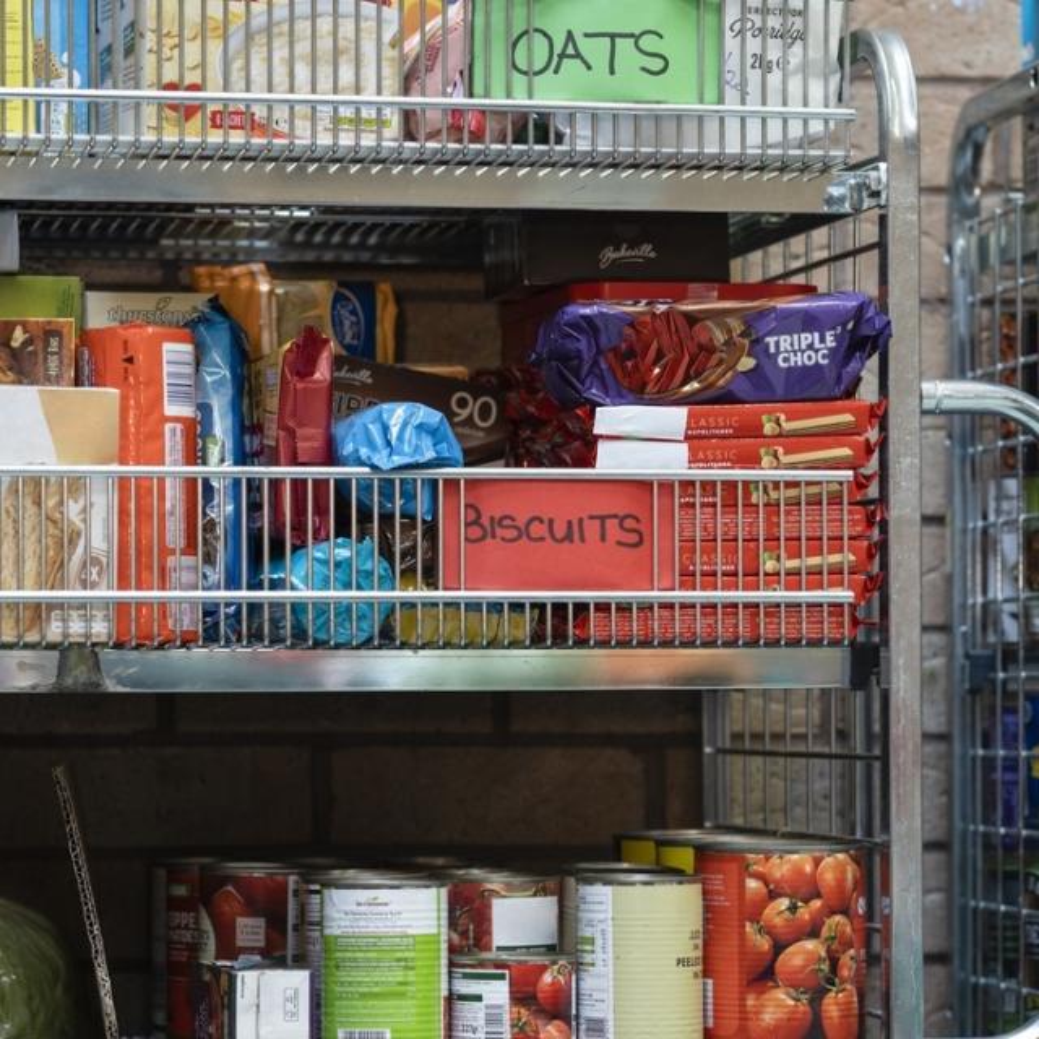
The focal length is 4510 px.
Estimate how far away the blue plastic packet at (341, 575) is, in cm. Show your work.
Endpoints: (341, 537), (341, 647)
True size ~ 6.4 cm
Size in pixels = 647 - 537 = 110 px
Depth = focal length * true size / size in pixels = 4510 * 6.4 / 110 = 262.4 cm
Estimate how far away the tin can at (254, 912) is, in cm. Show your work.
Endpoints: (198, 910), (297, 910)
True size ~ 5.8 cm
Size in pixels = 297 - 198 = 99 px
Depth = focal length * true size / size in pixels = 4510 * 5.8 / 99 = 264.2 cm
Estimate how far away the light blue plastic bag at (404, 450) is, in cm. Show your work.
Endpoints: (334, 460), (464, 460)
True size ~ 7.5 cm
Size in pixels = 464 - 334 = 130 px
Depth = focal length * true size / size in pixels = 4510 * 7.5 / 130 = 260.2 cm
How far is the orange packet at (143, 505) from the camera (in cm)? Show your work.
Endpoints: (137, 324), (149, 646)
True size ~ 18.5 cm
Size in pixels = sqrt((149 - 137)**2 + (646 - 324)**2) = 322 px
Depth = focal length * true size / size in pixels = 4510 * 18.5 / 322 = 259.1 cm
